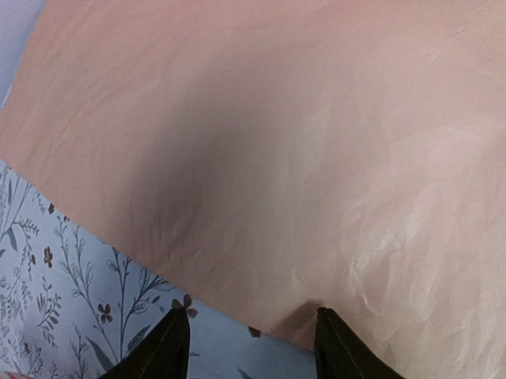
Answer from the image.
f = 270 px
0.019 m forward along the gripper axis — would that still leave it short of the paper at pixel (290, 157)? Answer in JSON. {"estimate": true}
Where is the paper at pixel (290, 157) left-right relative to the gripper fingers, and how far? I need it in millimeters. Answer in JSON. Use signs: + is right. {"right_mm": 16}
